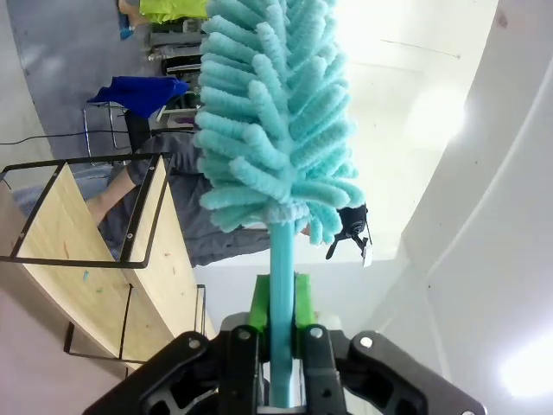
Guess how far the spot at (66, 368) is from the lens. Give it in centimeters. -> 57.5 centimeters or so.
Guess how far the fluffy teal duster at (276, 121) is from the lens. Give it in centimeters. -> 10.7 centimeters or so.
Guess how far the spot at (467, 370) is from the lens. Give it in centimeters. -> 150.4 centimeters or so.
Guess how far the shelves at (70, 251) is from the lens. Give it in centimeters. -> 46.0 centimeters or so.
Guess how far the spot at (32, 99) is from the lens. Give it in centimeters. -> 148.7 centimeters or so.
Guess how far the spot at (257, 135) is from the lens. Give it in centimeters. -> 10.3 centimeters or so.
